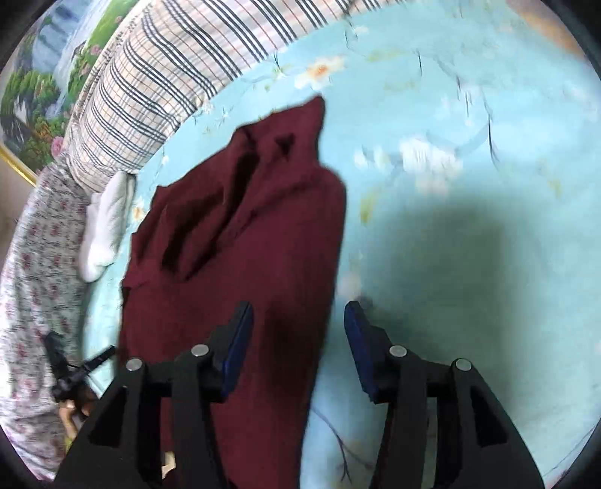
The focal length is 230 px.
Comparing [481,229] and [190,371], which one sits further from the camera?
[481,229]

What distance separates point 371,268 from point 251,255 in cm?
10.0

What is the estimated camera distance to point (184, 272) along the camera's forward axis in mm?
235

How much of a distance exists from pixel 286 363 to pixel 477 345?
0.107 m

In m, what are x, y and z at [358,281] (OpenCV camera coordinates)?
(0.035, 0.020, 0.131)

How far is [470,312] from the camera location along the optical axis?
8.6 cm

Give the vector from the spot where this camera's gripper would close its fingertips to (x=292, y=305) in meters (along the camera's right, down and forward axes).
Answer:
(-0.005, 0.000, 0.015)

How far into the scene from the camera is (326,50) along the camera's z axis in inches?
12.02

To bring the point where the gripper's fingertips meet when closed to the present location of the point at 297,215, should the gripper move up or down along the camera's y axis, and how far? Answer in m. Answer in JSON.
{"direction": "up", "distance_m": 0.061}

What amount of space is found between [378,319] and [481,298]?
5.7cm

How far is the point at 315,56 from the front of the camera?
316mm

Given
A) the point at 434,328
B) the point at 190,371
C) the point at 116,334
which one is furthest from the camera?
the point at 116,334

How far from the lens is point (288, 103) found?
32.0cm

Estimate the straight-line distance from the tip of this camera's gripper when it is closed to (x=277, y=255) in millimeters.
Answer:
53

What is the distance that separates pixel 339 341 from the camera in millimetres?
121

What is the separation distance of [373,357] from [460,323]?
0.176 feet

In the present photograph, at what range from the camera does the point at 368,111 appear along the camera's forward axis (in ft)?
0.664

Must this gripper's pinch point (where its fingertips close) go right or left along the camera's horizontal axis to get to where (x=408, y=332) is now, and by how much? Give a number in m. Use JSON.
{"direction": "right", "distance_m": 0.054}

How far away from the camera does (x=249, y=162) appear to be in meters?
0.249

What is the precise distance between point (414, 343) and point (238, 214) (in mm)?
192

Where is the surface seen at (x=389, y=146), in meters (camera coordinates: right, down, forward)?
(0.072, -0.080, 0.160)

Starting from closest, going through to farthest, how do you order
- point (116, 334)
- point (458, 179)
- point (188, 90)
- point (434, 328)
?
point (434, 328)
point (458, 179)
point (116, 334)
point (188, 90)

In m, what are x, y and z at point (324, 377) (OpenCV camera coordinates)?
(0.015, 0.073, 0.115)

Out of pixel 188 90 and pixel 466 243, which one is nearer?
pixel 466 243

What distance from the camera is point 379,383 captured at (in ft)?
0.213

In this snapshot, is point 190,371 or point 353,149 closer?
point 190,371

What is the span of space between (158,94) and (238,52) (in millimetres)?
231
